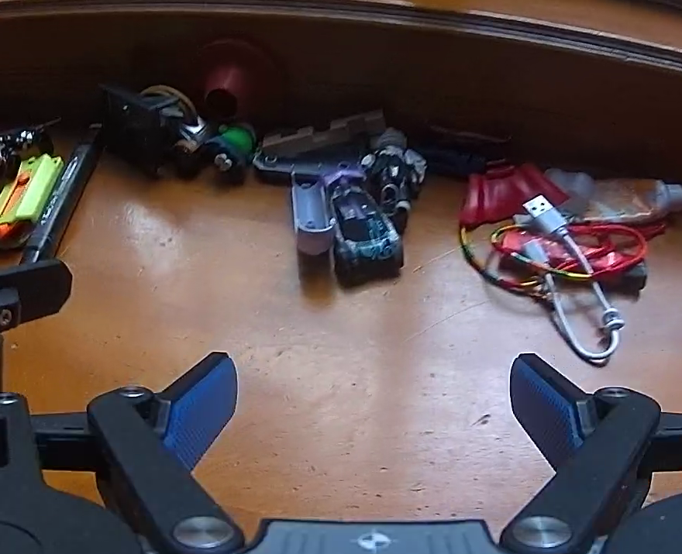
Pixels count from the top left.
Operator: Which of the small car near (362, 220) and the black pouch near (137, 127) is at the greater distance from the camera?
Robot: the black pouch
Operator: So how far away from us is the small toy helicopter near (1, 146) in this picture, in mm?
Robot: 338 mm
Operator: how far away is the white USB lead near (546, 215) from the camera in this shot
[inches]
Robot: 11.9 in
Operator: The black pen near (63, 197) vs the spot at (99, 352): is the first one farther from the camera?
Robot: yes
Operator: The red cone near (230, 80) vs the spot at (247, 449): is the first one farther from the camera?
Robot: yes
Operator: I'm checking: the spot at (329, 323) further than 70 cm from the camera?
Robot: no
